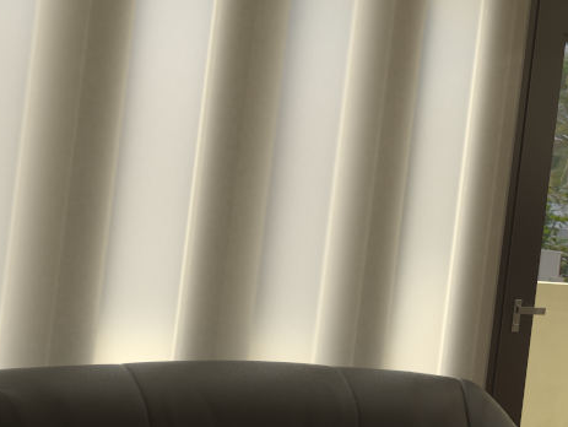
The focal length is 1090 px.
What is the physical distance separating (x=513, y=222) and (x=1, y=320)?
6.55ft

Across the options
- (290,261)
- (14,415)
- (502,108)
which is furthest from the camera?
(502,108)

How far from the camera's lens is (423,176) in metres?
3.98

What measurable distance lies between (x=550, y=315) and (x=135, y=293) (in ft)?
6.12

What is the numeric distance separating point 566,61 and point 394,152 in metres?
0.99

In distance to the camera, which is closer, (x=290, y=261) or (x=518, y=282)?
(x=290, y=261)

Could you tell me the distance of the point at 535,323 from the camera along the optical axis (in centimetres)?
441

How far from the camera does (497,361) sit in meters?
4.25

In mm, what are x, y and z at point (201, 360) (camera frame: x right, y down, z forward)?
(-264, 477, 3588)

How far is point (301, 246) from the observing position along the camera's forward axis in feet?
12.3

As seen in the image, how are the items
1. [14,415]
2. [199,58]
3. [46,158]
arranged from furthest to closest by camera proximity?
[199,58] > [46,158] > [14,415]

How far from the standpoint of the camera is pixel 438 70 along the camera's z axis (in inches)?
156

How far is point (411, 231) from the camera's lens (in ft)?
13.0

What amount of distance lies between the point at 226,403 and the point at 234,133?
89cm

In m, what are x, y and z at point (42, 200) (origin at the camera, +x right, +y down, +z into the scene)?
(-0.71, -0.04, 3.29)

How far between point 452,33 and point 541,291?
1163 millimetres

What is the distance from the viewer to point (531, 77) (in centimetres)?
423

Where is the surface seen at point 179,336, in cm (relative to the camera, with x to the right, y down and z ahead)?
(-33, 39, 354)

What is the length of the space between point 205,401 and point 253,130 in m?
0.93

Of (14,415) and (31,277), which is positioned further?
(31,277)

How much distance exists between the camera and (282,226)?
12.1ft

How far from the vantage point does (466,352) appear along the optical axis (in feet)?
13.6
